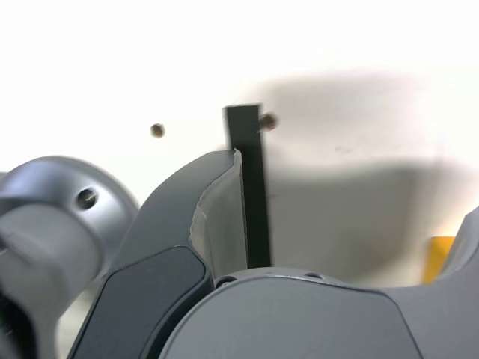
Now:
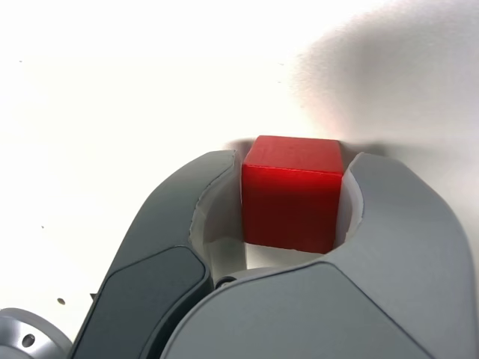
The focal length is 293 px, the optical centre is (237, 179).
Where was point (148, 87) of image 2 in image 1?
out of view
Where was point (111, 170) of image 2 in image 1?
out of view
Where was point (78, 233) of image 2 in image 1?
out of view
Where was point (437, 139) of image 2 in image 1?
out of view
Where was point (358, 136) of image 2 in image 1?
out of view
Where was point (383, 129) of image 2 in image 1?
out of view
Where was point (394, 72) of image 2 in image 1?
out of view
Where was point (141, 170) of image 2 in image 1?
out of view
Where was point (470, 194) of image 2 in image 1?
out of view
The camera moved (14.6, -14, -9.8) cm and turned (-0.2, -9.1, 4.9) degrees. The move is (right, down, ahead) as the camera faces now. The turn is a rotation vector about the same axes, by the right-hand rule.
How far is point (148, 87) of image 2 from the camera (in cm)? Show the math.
Same point in image 1: out of view, so can't triangulate
Depth ≈ 15.6 cm
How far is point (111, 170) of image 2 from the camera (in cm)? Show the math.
Same point in image 1: out of view, so can't triangulate
Depth ≈ 18.7 cm
